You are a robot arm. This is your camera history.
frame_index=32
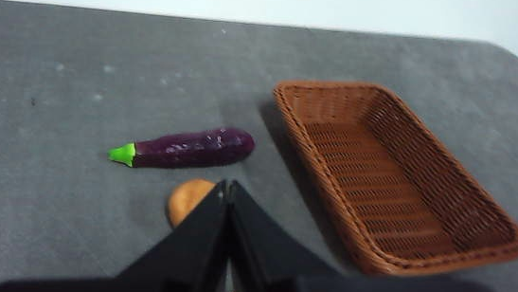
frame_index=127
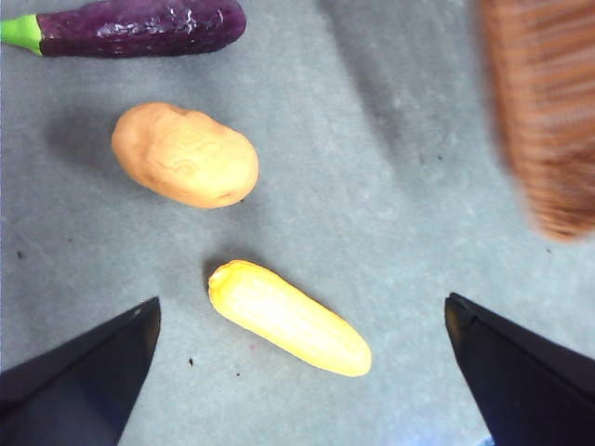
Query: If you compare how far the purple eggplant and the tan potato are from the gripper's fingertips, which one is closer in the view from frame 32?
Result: tan potato
